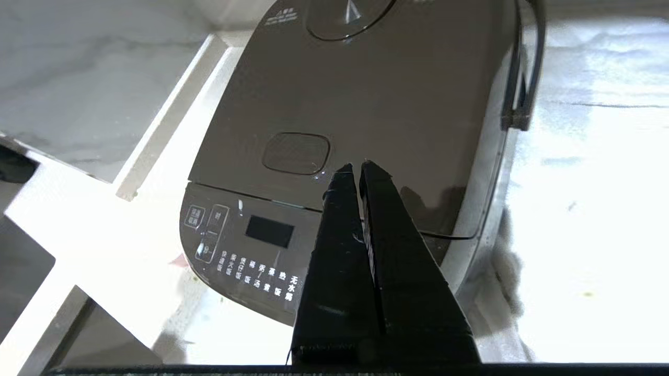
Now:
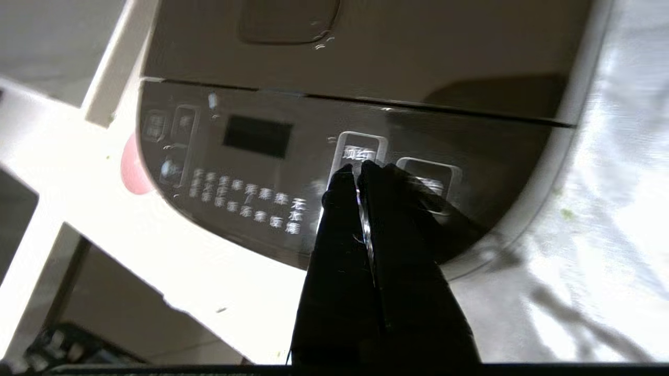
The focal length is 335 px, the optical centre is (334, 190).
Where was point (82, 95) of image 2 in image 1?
[114, 175]
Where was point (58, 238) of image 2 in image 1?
[66, 300]
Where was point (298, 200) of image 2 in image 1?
[294, 278]
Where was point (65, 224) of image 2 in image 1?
[75, 287]
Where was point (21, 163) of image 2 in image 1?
[44, 228]
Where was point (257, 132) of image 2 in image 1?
[269, 229]
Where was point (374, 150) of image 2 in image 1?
hidden
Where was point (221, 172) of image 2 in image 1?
[242, 254]
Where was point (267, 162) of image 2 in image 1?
[275, 250]
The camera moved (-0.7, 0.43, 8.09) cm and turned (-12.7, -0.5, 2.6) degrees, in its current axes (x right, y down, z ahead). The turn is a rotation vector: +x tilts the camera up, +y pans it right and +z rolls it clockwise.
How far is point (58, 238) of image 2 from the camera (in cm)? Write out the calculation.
In image 1: (66, 300)
Lens distortion: small
Without the rotation = (66, 300) rotated by (12.7, 0.5, -2.6) degrees = (87, 233)
Shift in x = 87 - 58 = 29 px
Pixels from centre = 87 - 334 = -247 px
Depth = (focal length * move right - pixels from centre * move ahead) / shift = (335 * (-0.7) - (-247) * 8.09) / 29 = (-234.5 - (-1998.23)) / 29 = 1763.73 / 29 = 60.8 cm
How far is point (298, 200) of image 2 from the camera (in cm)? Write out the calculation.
In image 1: (294, 278)
Lens distortion: small
Without the rotation = (294, 278) rotated by (12.7, 0.5, -2.6) degrees = (300, 203)
Shift in y = 203 - 200 = 3 px, too small to triangulate
Depth: about 14.9 cm
